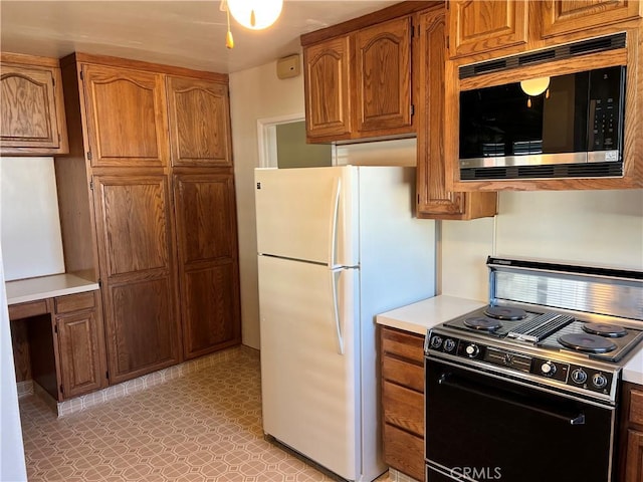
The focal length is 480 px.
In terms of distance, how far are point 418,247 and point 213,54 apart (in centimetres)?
192

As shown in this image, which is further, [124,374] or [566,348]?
[124,374]

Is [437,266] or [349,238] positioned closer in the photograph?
[349,238]

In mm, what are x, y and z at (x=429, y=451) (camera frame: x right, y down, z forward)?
(495, 965, 2221)

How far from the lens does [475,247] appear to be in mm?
2607

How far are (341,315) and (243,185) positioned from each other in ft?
6.50

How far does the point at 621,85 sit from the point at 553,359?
1.00 m

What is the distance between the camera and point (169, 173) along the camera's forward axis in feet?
11.8

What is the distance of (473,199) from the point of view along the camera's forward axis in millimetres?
2334

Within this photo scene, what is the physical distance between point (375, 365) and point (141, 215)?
2.04m

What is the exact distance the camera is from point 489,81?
200 cm

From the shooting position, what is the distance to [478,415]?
202cm

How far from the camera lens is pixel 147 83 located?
136 inches

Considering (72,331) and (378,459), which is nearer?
(378,459)

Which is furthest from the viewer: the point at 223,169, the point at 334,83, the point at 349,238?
the point at 223,169

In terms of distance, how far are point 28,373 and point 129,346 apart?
815 mm

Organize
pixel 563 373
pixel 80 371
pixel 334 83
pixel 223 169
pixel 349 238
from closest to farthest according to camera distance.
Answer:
1. pixel 563 373
2. pixel 349 238
3. pixel 334 83
4. pixel 80 371
5. pixel 223 169

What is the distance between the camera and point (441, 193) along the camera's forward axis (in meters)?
2.35

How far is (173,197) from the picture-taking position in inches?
143

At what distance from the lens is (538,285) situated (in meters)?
2.37

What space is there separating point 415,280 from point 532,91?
1137 millimetres

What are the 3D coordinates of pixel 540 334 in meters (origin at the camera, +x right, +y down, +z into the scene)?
(0.89, 0.38, 1.97)

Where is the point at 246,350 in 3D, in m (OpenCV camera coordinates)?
(-0.64, 0.94, 4.16)
